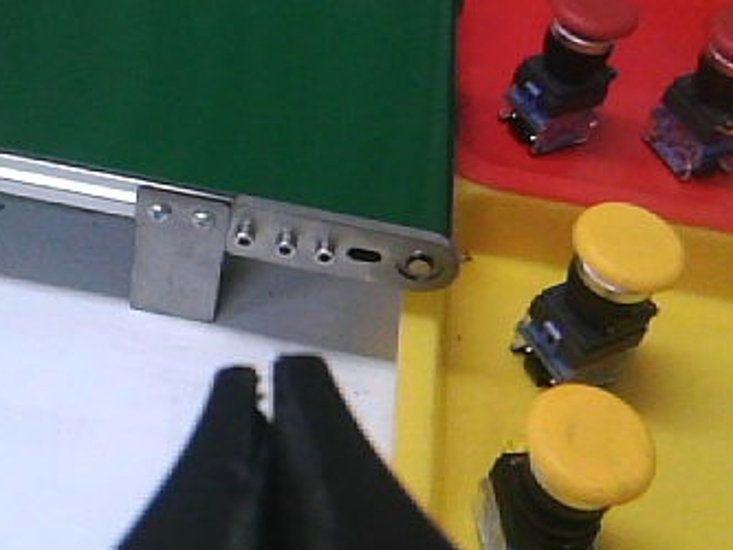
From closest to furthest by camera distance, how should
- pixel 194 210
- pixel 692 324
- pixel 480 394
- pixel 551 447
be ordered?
1. pixel 551 447
2. pixel 194 210
3. pixel 480 394
4. pixel 692 324

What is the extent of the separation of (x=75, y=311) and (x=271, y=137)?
0.102 metres

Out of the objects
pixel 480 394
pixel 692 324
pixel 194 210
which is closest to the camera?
pixel 194 210

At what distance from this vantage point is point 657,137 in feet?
1.702

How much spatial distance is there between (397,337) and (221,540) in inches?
13.89

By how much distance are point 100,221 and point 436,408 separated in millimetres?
157

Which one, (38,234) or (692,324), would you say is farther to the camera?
(692,324)

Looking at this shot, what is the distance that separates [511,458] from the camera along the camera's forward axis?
0.362 meters

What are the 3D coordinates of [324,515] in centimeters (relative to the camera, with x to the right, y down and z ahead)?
(-0.3, 1.8, 8.5)

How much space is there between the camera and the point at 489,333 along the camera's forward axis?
0.441m

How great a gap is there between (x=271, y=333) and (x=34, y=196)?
10.7cm

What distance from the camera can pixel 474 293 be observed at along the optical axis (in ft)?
1.485

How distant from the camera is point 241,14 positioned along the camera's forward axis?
1.409 ft

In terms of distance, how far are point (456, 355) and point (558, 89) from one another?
134 mm

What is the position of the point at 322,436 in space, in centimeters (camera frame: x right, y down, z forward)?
(-0.4, 1.4, 9.6)

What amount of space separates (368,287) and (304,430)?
13.69 inches

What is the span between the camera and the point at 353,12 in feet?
1.455

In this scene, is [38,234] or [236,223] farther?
[38,234]

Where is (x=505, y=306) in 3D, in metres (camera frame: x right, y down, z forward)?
(0.056, 0.012, 0.450)

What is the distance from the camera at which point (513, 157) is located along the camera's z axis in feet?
1.659

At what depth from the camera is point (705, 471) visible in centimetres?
42.0

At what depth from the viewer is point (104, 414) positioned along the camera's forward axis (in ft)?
1.270

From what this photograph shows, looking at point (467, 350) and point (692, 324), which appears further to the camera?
point (692, 324)
